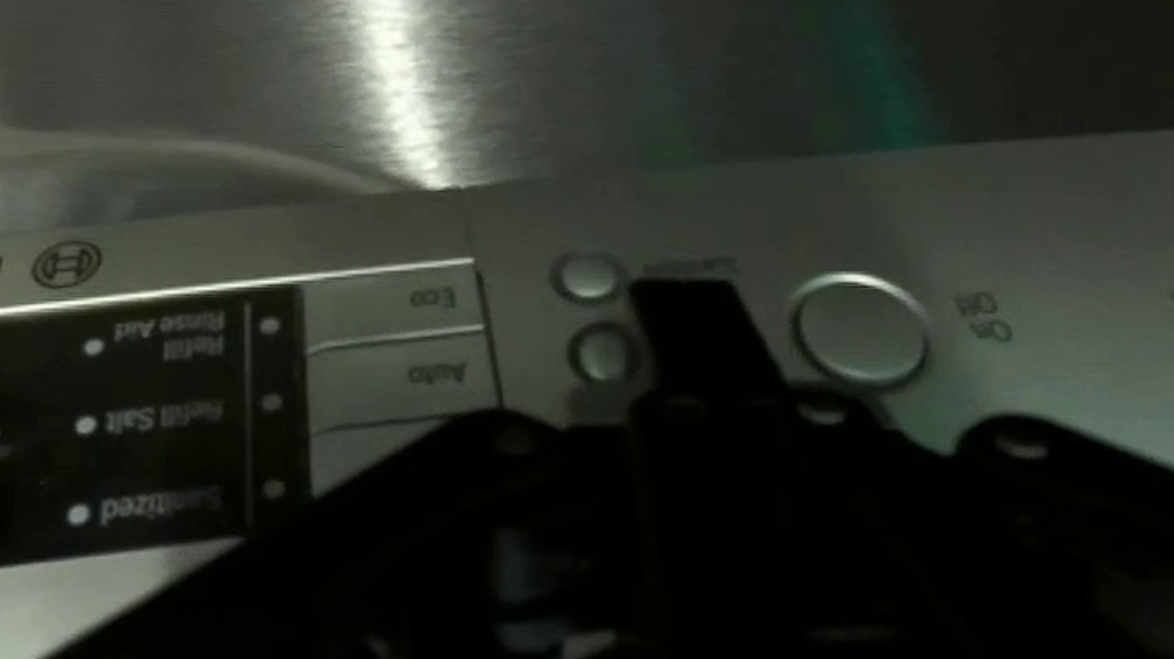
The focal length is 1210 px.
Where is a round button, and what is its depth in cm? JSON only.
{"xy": [855, 319], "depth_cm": 19.5}
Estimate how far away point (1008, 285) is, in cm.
20.1
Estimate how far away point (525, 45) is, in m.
0.284
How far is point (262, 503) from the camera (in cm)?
17.5
